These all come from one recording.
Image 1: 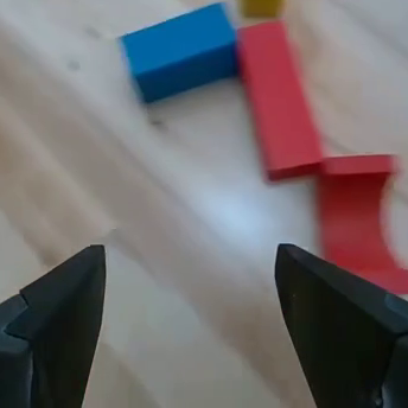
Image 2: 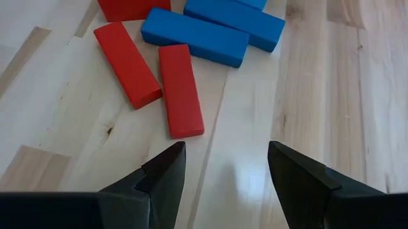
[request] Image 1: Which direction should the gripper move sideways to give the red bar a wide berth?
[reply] left
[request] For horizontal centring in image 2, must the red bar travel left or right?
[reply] right
